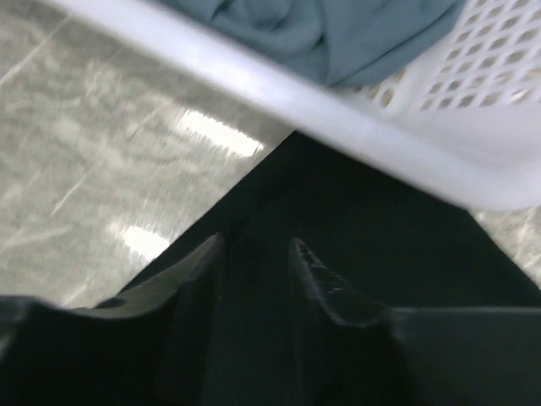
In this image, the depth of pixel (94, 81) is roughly 20.4 cm.
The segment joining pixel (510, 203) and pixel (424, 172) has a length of 3.2 cm.
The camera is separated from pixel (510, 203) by 11.3 cm.
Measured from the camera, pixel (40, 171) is 20.9 cm away.
